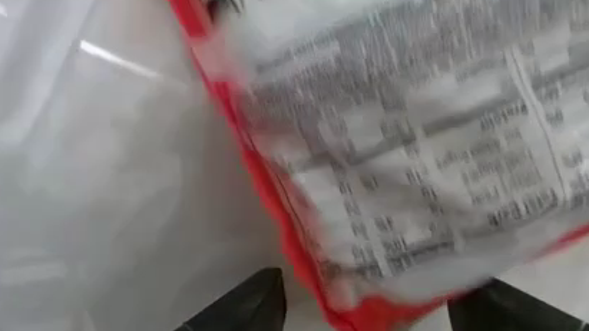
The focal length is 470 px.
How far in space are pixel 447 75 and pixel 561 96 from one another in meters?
0.02

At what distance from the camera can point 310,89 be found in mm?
76

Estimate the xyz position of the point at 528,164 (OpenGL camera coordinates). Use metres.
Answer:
(0.040, 0.000, -0.078)

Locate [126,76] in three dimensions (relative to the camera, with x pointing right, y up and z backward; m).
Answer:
(-0.035, 0.018, -0.100)

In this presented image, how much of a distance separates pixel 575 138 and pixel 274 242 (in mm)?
65

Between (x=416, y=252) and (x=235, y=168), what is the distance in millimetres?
45

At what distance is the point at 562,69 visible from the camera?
77 millimetres

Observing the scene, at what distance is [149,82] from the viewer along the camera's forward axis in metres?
0.10

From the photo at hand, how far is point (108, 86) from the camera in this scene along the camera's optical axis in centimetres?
9.9

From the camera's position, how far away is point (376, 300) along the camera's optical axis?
0.279 feet

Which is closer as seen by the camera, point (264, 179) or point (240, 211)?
point (264, 179)

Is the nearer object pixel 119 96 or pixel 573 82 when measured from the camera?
pixel 573 82

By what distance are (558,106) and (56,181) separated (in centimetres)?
9.7

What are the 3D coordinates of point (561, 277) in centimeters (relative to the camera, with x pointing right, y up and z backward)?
(7.8, -3.2, -12.8)

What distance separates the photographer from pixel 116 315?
0.10 m

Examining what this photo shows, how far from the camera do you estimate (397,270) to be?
0.08m

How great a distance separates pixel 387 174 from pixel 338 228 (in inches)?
0.51

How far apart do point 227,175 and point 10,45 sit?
0.05 meters

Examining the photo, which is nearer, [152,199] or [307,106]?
[307,106]

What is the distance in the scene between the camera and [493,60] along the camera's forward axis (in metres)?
0.07

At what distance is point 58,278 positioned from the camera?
0.10 meters
